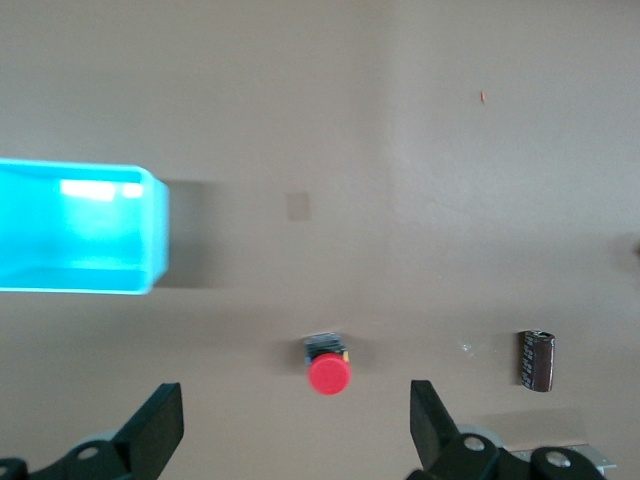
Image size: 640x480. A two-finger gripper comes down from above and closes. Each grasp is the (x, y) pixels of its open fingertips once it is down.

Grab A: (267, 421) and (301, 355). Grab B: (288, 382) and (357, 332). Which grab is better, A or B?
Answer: B

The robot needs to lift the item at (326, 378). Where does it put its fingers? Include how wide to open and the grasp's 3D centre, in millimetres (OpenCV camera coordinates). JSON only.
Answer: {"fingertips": [[296, 370], [355, 354]], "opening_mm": 59, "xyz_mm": [3, 115, 377]}

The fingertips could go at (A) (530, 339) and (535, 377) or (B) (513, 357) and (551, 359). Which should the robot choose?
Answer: B

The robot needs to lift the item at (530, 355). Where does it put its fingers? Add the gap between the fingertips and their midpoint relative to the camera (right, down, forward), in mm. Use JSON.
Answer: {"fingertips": [[526, 390], [542, 326]], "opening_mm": 76, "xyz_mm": [241, 130, 439]}

